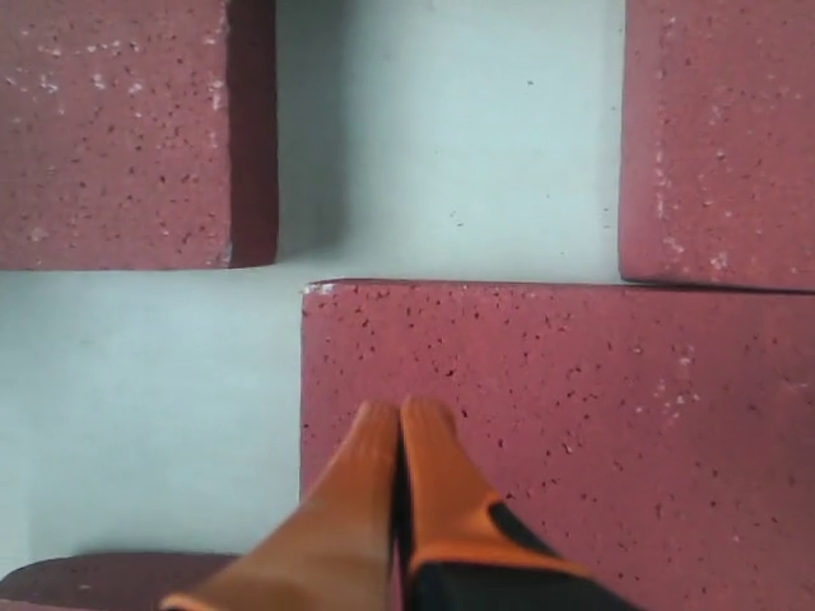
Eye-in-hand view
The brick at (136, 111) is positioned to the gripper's left.
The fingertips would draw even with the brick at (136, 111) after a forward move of 12.5 cm.
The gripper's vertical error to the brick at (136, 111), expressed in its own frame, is 5.0 cm up.
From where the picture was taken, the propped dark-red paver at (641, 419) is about 20.2 cm away.
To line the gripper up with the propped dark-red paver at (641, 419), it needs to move 7.7 cm to the right.
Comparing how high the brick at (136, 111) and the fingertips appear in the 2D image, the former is higher.
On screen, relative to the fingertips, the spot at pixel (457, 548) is lower.
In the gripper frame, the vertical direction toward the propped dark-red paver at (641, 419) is down.
